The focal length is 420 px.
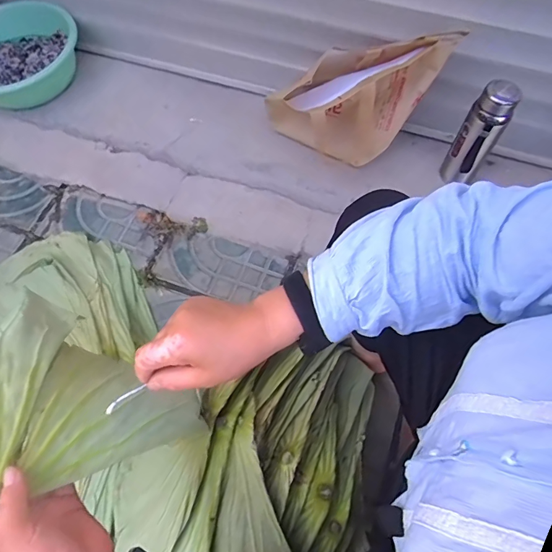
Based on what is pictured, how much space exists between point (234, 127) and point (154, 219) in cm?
30.6

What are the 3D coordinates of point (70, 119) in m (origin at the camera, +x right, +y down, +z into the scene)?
(-0.521, -0.395, 1.052)

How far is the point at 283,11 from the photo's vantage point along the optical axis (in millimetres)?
901

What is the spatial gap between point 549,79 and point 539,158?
0.203 metres

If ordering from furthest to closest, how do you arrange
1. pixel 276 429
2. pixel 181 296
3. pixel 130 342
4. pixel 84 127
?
pixel 84 127 → pixel 181 296 → pixel 130 342 → pixel 276 429

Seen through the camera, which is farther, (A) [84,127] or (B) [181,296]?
(A) [84,127]

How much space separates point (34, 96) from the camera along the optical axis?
1096mm

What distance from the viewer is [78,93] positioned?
3.447ft

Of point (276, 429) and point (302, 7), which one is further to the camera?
point (302, 7)

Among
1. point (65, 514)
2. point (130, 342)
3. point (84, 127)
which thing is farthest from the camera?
point (84, 127)

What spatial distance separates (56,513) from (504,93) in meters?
0.854

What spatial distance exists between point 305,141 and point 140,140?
43.3 cm

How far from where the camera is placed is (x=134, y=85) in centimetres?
103.9

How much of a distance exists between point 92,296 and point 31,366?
47.3cm

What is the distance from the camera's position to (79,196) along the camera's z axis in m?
1.026

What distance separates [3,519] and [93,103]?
3.203 feet

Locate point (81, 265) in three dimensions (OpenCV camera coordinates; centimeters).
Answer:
(-43.2, -2.3, 92.3)

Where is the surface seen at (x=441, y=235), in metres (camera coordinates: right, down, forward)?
(0.144, -0.035, 0.361)

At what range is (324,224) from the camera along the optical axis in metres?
0.923

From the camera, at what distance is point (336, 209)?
93.0 centimetres

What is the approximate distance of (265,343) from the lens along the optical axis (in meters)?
0.374

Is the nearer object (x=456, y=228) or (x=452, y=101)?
(x=456, y=228)

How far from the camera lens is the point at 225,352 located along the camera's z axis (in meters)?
0.364
